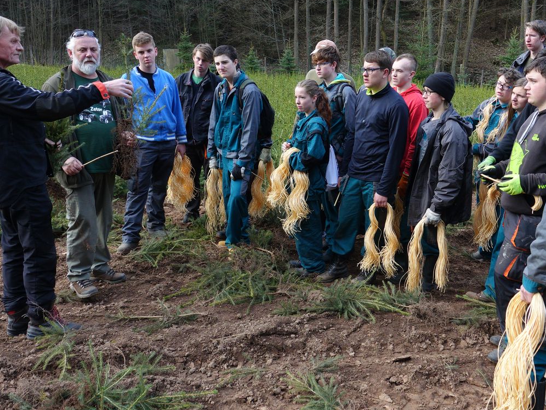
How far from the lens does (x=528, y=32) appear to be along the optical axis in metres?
5.05

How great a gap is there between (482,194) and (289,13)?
30897mm

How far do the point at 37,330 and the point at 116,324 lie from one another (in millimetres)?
556

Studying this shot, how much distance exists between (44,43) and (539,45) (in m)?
37.2

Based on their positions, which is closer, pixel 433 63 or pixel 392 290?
pixel 392 290

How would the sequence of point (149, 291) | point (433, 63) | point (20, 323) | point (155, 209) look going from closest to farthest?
point (20, 323), point (149, 291), point (155, 209), point (433, 63)

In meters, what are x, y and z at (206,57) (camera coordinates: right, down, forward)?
(-0.73, -1.65, 6.15)

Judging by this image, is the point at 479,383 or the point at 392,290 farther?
the point at 392,290

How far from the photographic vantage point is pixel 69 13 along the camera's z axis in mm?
41413

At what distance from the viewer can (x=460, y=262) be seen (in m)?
5.60

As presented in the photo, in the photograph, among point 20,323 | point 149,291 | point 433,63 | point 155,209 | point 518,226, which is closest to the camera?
point 518,226

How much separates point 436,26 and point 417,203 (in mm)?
30836

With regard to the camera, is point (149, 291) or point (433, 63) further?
point (433, 63)

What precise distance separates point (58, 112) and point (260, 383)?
2185mm

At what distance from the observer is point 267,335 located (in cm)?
404

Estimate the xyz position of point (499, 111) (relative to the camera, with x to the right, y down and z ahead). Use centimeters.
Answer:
(236, -97, 548)

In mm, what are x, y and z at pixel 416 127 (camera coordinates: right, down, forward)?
(1294, -694, 4771)

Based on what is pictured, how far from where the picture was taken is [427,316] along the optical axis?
170 inches

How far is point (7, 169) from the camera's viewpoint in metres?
3.67

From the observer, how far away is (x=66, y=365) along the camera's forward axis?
11.4 feet

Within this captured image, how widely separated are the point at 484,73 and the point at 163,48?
22418 mm

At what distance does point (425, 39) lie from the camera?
26777mm

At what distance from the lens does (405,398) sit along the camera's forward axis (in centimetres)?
331
